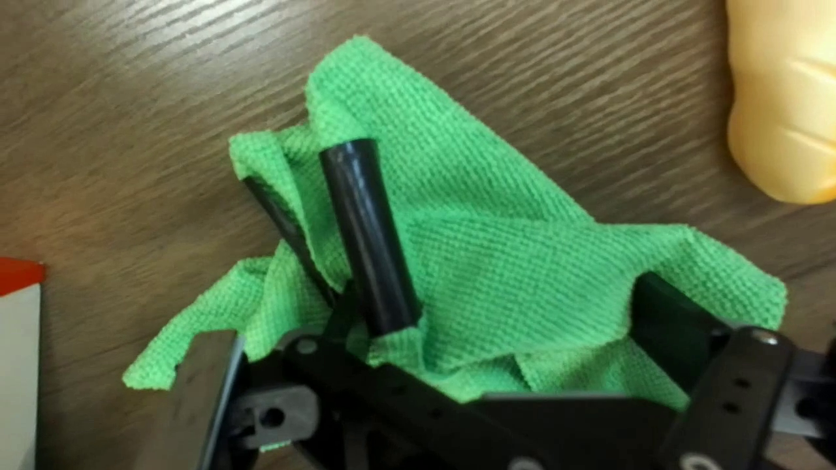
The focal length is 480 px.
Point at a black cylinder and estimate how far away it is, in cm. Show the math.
Position in the image: (349, 158)
Endpoints: (345, 143), (396, 331)
Size in pixels = sqrt((396 - 345)^2 + (331 - 143)^2) = 195 px
True size: about 5.3 cm
Depth = focal length * true size / size in pixels = 480 * 5.3 / 195 = 13.0 cm
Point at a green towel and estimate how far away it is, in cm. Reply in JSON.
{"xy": [526, 269], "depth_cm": 14.0}
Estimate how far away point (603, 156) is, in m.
0.159
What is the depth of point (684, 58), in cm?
15.1
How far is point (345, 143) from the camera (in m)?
0.128
